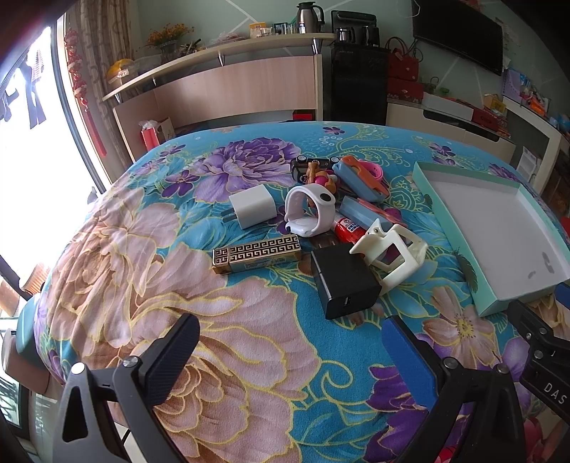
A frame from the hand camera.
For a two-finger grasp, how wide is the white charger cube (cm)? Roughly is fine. 4 cm
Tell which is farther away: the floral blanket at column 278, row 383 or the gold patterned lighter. The gold patterned lighter
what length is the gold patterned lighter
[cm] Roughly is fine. 8 cm
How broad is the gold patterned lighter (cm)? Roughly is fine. 2 cm
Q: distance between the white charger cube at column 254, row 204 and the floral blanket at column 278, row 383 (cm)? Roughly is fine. 17 cm
